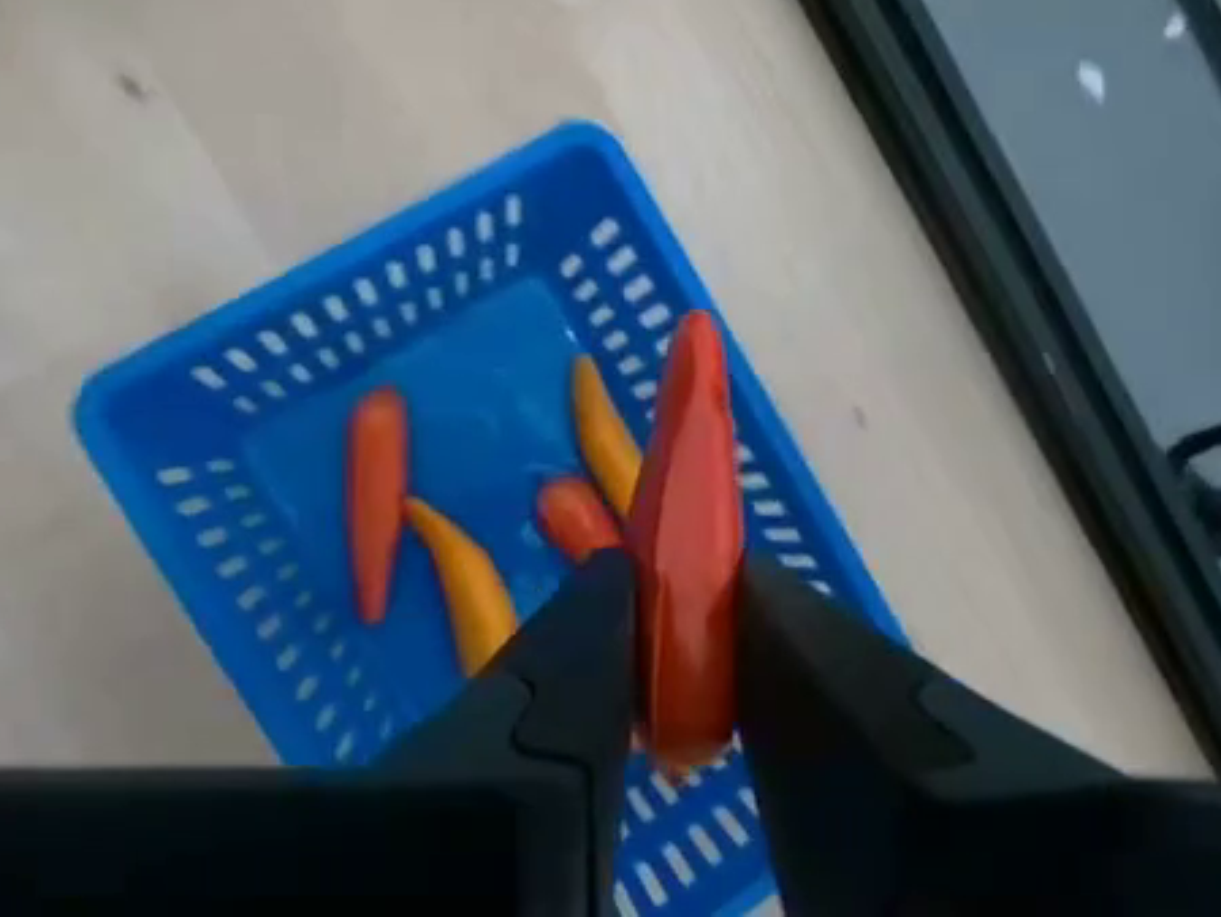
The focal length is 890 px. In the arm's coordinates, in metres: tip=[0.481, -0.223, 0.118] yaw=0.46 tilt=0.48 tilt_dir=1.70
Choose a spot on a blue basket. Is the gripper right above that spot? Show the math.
Blue basket: at (253, 402)
Going straight down, the gripper lands at: (691, 582)
Gap right in the picture ≈ -0.074 m
Gap up in the picture ≈ 0.032 m
Picture right, in the arm's axes = (cos(yaw), sin(yaw)) = (cos(0.46), sin(0.46)) = (0.896, 0.444)
Picture up, in the arm's axes = (-sin(yaw), cos(yaw)) = (-0.444, 0.896)
Move = gap right × picture right + gap up × picture up = -0.074 × (0.896, 0.444) + 0.032 × (-0.444, 0.896) = (-0.081, -0.004) m
New position = tip + move = (0.481, -0.223) + (-0.081, -0.004) = (0.400, -0.227) m
Length of the move = √((-0.081)² + (-0.004)²) = 0.081 m
Lined up (within 0.02 m)? 0.081 ≥ 0.02, so no
